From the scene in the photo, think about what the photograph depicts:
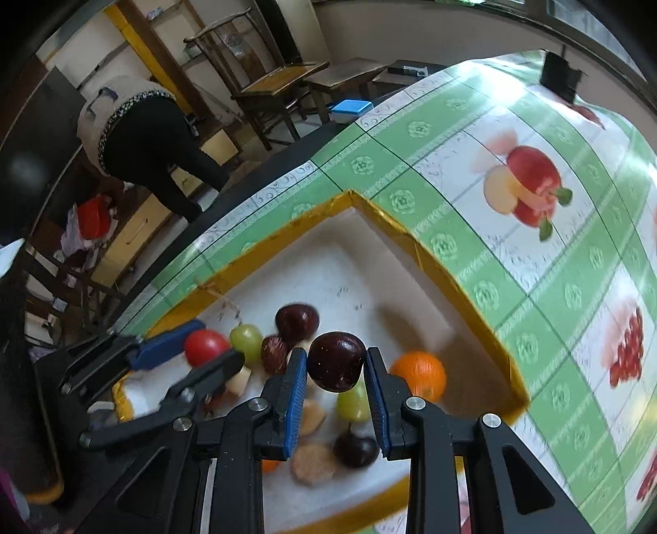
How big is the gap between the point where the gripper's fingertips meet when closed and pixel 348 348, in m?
0.021

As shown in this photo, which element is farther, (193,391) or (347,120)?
(347,120)

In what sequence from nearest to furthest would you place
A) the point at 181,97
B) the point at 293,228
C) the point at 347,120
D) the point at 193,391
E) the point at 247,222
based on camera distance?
the point at 193,391
the point at 293,228
the point at 247,222
the point at 347,120
the point at 181,97

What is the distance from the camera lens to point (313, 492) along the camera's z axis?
0.460 feet

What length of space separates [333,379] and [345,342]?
0.018 m

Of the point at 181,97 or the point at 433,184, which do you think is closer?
the point at 433,184

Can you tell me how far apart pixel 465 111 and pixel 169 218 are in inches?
71.82

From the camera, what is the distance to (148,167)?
0.809m

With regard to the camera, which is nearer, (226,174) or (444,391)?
(444,391)

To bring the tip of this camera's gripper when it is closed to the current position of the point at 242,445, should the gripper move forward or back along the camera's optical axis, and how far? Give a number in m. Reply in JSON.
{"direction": "back", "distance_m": 0.071}

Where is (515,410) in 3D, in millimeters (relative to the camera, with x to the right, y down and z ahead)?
(100, 64, 98)

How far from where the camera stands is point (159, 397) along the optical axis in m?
0.195

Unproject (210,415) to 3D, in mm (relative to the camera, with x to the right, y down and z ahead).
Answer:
(-98, 102, 173)

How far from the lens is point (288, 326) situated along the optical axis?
0.162 meters

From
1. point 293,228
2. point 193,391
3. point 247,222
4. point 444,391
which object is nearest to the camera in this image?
point 193,391

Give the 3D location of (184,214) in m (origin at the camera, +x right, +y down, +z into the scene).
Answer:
(-0.836, -0.444, 1.235)

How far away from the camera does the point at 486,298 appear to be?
160 mm

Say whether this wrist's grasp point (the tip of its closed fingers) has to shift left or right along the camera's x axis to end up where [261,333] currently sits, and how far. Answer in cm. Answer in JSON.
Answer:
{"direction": "left", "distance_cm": 5.4}

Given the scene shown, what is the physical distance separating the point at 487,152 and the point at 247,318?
251 mm

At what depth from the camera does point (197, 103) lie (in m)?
1.171

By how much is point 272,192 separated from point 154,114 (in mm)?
906

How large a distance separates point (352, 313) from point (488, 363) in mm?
98

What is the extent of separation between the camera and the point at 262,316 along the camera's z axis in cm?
19.5

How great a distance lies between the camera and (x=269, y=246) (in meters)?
0.181

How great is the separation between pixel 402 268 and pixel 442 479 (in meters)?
0.149

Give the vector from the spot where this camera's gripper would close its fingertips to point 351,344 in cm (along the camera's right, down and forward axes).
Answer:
(0.9, -1.3, -1.6)

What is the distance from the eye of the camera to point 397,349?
16.2cm
